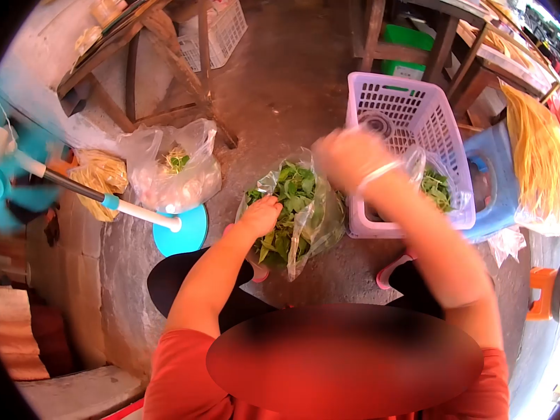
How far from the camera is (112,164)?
2.426 feet

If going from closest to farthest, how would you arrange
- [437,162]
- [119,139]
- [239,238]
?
[239,238], [437,162], [119,139]

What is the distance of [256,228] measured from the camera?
1.519 feet

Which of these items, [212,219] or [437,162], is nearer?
[437,162]

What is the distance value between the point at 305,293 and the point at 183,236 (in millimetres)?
506

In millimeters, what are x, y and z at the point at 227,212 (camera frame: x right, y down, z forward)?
(-198, 10, 798)

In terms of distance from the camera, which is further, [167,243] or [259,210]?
[167,243]

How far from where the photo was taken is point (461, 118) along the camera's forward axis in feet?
2.371

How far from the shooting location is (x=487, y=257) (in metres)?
0.579

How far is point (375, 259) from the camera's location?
675mm

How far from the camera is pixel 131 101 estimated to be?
69.2 cm

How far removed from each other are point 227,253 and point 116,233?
84.0 centimetres

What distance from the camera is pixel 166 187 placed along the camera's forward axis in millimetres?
636

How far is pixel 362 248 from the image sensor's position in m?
0.692

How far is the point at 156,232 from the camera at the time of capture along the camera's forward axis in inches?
31.40

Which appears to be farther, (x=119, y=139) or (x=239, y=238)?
(x=119, y=139)

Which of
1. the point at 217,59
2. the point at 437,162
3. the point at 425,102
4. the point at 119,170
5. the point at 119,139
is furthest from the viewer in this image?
the point at 217,59

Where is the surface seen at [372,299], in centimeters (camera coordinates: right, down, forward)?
(31.3, 30.8, 64.2)

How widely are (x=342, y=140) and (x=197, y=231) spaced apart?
670mm

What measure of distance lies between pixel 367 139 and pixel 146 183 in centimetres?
73.4

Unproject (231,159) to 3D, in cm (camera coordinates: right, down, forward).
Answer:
(-19.7, -20.4, 83.7)

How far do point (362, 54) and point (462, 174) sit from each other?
0.490 metres

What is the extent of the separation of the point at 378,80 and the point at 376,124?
6.26 inches
